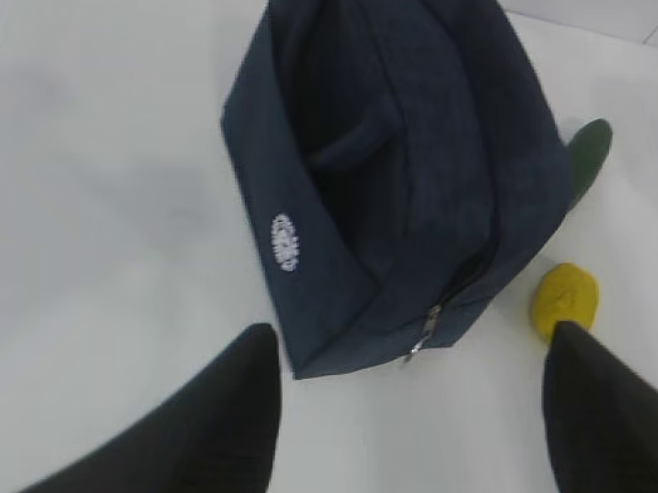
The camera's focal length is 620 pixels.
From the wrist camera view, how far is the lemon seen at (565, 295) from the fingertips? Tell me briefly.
The lemon seen at (565, 295) is 365 mm away.

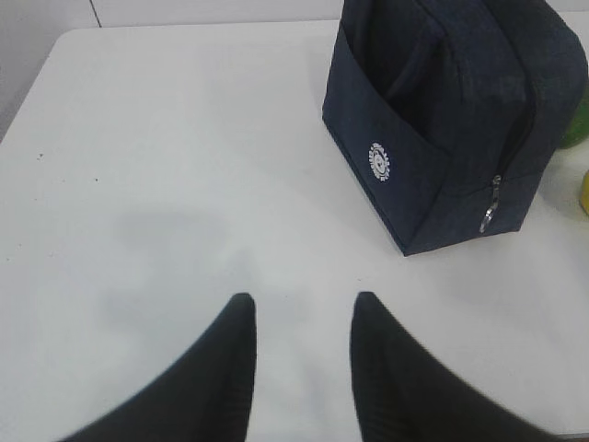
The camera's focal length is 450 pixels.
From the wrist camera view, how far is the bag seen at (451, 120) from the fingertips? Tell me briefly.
The bag seen at (451, 120) is 233 mm away.

